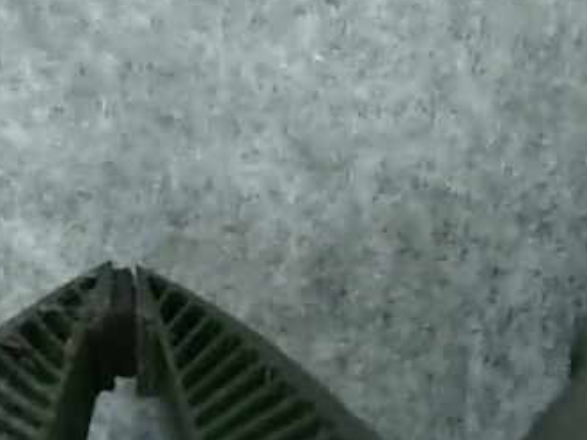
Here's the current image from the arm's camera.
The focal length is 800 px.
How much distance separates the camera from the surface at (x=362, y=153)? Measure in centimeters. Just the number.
14.3

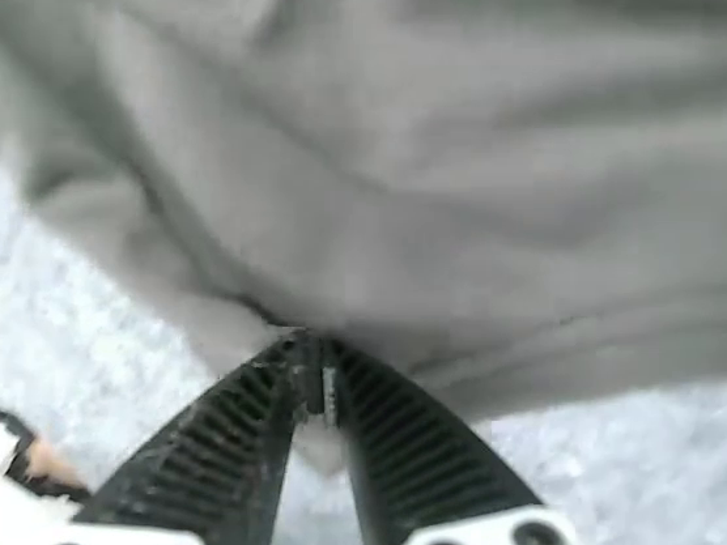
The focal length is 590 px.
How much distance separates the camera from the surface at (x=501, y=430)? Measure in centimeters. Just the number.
17.8

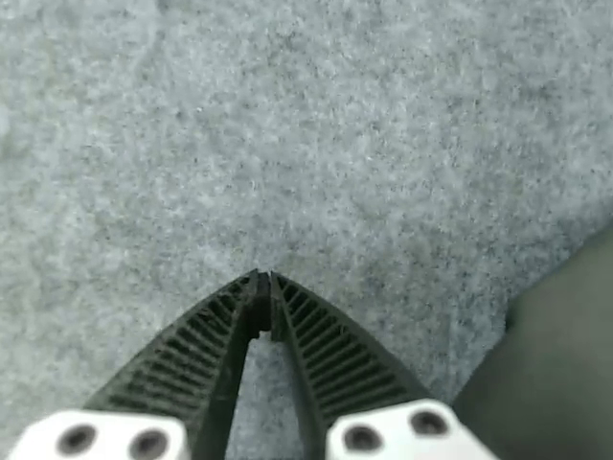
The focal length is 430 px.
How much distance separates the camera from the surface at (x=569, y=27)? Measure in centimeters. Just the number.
14.8

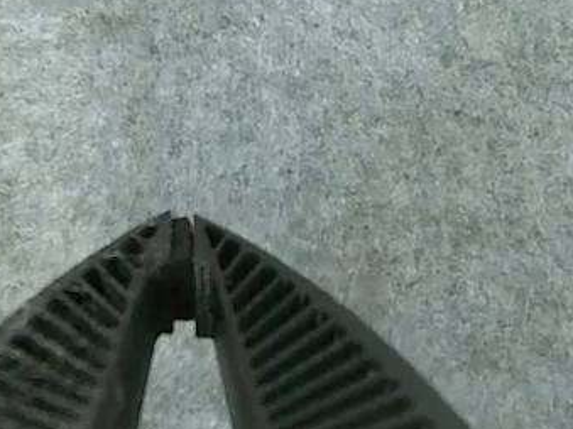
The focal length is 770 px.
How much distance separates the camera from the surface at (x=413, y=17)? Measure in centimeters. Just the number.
23.1

